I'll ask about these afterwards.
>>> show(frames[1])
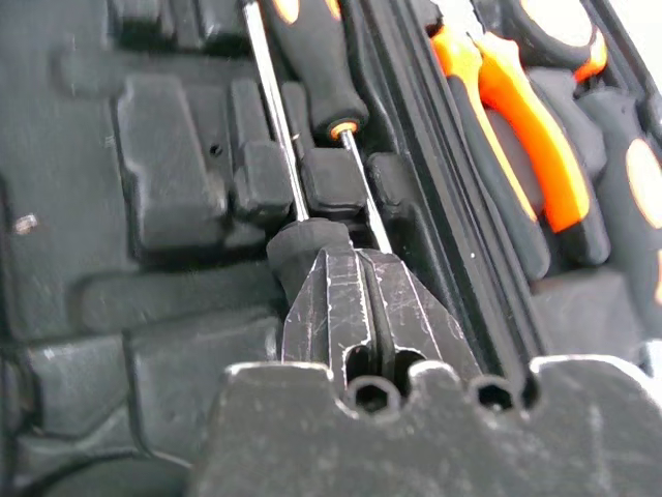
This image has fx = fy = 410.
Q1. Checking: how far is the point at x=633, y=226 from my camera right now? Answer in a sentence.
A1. The depth is 6.3 inches.

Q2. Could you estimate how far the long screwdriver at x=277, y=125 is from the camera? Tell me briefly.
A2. Maybe 5.0 inches.

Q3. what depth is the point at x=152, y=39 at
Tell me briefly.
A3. Somewhere near 5.1 inches.

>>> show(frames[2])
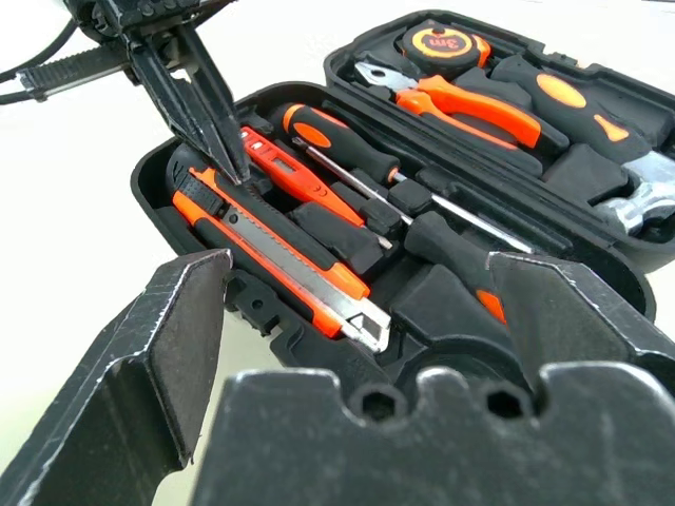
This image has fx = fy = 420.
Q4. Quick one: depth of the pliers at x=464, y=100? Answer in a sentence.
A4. I'd estimate 10.6 inches.

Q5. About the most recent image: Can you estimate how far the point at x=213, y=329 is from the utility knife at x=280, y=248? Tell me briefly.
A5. About 4.5 inches, straight-line.

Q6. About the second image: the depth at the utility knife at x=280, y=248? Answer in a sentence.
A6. That's 7.9 inches.

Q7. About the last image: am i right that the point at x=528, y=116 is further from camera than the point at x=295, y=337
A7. Yes.

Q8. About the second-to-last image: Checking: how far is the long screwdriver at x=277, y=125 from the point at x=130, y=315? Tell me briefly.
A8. Roughly 2.7 inches in a straight line.

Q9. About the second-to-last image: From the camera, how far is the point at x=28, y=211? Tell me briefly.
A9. Approximately 4.2 inches.

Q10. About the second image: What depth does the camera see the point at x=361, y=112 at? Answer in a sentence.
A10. I'd say 10.2 inches.

